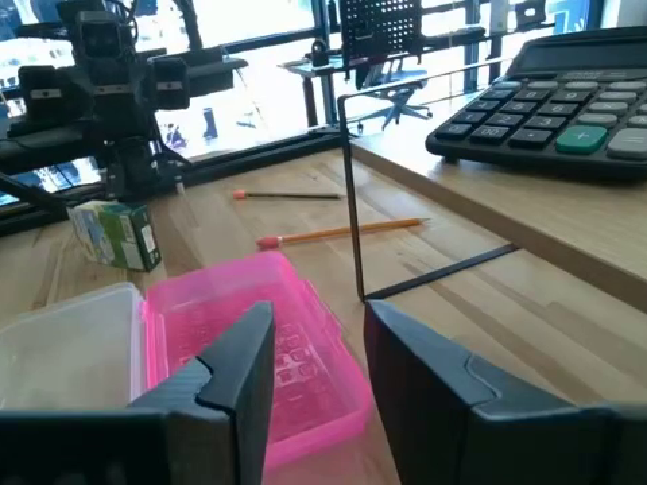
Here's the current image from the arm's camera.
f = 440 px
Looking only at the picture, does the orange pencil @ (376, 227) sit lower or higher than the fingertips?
higher

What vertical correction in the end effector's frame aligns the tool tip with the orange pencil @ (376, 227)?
down: 10.2 cm

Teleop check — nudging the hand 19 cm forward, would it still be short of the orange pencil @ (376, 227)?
yes

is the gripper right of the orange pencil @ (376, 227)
no

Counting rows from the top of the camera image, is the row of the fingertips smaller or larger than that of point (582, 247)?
larger

